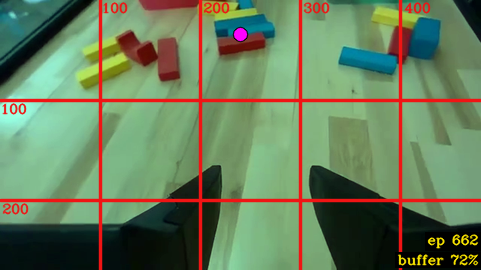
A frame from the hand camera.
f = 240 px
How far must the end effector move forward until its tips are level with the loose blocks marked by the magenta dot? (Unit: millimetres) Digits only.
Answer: 332
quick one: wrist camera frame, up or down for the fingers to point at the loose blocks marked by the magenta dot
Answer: up
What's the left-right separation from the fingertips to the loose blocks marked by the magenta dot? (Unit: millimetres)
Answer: 14 to the left
